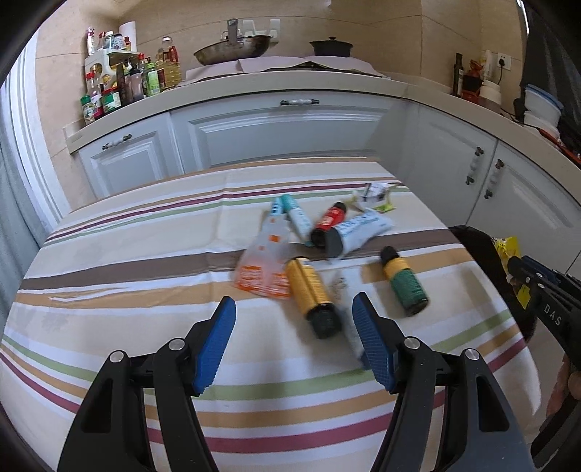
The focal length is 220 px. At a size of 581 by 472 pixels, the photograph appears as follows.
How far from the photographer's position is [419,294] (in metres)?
0.158

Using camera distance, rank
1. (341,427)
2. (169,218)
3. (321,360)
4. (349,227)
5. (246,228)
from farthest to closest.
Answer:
1. (169,218)
2. (246,228)
3. (349,227)
4. (321,360)
5. (341,427)

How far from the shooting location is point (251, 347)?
15.4 cm

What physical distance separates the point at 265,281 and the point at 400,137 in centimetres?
82.3

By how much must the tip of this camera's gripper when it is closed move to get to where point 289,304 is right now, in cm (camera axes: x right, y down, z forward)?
(-0.3, 1.7, 5.2)

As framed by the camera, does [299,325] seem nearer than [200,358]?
No

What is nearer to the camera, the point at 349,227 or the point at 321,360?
the point at 321,360

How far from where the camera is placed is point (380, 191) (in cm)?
26.6

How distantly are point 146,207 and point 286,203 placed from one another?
0.239 meters

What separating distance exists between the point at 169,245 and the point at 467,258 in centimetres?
36.4

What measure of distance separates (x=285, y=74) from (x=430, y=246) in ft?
1.927

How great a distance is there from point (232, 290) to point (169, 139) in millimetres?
605

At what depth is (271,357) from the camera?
0.149m

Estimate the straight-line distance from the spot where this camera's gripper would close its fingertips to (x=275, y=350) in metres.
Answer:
0.052

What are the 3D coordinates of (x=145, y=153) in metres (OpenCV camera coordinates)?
(-0.472, -0.287, 0.551)

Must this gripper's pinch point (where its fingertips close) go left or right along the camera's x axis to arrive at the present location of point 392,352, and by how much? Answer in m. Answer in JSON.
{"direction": "right", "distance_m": 0.037}

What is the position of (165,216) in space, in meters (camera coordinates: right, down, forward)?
(-0.190, -0.040, 0.287)

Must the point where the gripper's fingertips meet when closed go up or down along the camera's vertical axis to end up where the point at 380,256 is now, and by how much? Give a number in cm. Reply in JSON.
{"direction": "up", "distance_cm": 2.2}

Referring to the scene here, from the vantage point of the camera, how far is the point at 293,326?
16.8 centimetres

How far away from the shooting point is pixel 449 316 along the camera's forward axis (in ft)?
0.526

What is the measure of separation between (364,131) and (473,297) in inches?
27.29

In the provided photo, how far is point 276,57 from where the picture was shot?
551 millimetres

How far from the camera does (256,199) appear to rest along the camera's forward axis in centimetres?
30.8

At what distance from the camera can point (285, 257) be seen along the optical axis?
19.2 centimetres

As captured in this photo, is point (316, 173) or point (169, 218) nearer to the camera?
point (169, 218)

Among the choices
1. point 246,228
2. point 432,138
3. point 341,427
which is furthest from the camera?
point 432,138

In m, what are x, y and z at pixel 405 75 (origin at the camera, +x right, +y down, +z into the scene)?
(0.486, -0.731, 0.670)
